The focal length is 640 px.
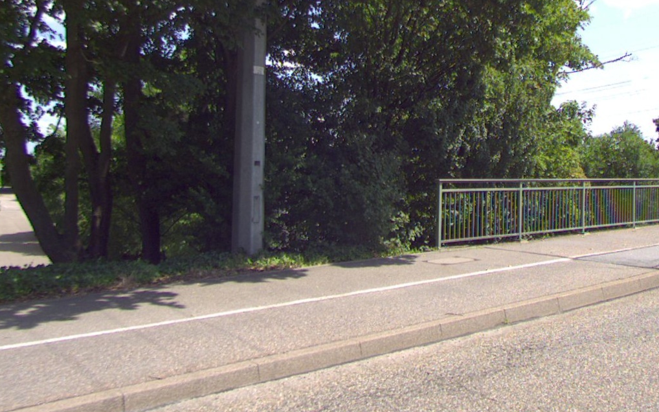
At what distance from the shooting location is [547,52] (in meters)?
17.3

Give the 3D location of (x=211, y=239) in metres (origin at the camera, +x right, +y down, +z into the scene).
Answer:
(-2.03, 0.55, 11.26)

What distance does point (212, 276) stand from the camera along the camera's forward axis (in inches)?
336

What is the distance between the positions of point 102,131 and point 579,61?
1374 centimetres

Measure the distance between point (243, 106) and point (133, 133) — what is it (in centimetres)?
188

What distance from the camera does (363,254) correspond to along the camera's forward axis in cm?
1018

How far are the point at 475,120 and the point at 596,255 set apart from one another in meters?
3.79

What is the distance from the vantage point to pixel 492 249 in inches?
437

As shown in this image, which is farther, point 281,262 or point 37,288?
point 281,262

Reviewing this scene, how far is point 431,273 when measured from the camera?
28.6 ft

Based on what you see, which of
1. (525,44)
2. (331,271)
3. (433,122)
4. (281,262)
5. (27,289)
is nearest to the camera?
(27,289)

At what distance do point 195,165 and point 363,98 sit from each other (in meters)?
3.33

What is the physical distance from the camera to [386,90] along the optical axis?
13.8 meters

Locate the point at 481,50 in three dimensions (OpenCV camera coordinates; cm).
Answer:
(292, -286, 1205)

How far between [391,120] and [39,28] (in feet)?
24.0

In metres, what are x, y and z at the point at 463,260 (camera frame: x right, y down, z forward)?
(2.09, 0.80, 9.94)

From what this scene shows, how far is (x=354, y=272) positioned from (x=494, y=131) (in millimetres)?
5378

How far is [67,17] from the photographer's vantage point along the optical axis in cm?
936

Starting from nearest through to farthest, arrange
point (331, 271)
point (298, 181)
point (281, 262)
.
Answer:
1. point (331, 271)
2. point (281, 262)
3. point (298, 181)

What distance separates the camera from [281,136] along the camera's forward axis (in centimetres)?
1087

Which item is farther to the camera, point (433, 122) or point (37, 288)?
point (433, 122)

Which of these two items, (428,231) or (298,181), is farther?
(428,231)

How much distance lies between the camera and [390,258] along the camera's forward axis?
999 cm
